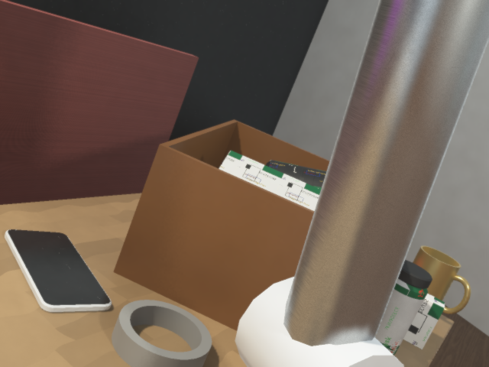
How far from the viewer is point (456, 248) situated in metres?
3.443

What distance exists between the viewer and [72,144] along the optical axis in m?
1.025

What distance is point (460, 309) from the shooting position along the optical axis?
91.3 centimetres

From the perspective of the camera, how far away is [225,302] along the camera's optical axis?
0.646m

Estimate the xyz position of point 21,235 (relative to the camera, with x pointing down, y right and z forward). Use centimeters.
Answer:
(6.1, -26.4, 64.9)

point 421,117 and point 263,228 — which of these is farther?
point 263,228

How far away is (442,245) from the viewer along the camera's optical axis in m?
3.515

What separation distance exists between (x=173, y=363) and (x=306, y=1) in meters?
4.289

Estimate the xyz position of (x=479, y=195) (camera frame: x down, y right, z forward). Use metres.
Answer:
(0.073, 1.447, 3.377)

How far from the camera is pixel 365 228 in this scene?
34.4 cm

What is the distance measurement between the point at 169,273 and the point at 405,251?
1.174 ft

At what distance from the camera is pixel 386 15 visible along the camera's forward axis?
320mm

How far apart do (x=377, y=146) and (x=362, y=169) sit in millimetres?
17

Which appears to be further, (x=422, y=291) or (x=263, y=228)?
(x=422, y=291)

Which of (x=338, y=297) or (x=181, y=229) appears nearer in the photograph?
(x=338, y=297)

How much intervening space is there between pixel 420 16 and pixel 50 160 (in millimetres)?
828

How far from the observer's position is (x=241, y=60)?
4325 mm
